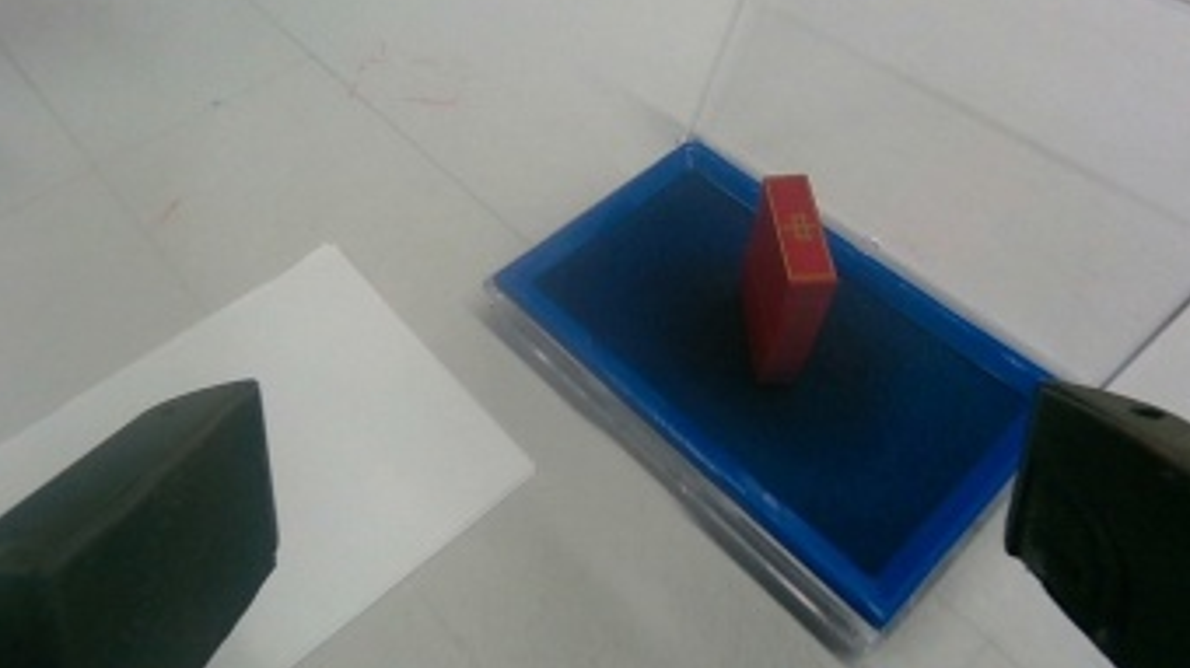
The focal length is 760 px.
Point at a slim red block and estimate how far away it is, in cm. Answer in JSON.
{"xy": [789, 278], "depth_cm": 16.2}
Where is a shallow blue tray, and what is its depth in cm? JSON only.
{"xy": [845, 470], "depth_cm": 18.2}
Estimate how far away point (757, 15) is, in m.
0.30
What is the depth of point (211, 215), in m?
0.26
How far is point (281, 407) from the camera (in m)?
0.22
